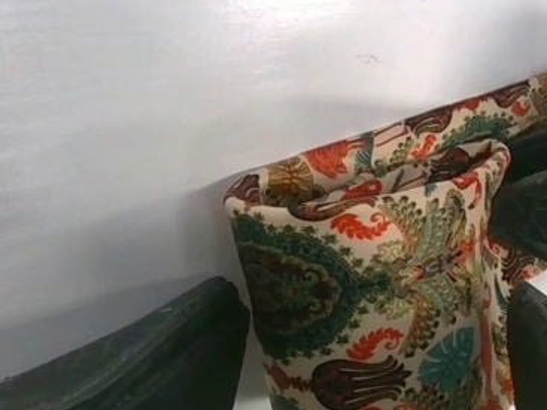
How far does the camera sit from the spot at pixel x=90, y=38?
(A) 13.2 cm
(B) 27.8 cm
(C) 58.7 cm
A
the spot at pixel x=289, y=287 vs the spot at pixel x=517, y=146, which is further away
(A) the spot at pixel x=517, y=146
(B) the spot at pixel x=289, y=287
A
How far into the scene is the spot at pixel x=55, y=209, counting from the camera?
(A) 26.2 cm
(B) 13.4 cm
(C) 51.2 cm
B
the camera and the spot at pixel x=346, y=3 more than 10 cm apart?
(A) No
(B) Yes
B
Can you estimate how far the spot at pixel x=517, y=146 is from the spot at pixel x=289, y=287?
(A) 9.4 cm
(B) 5.3 cm
A
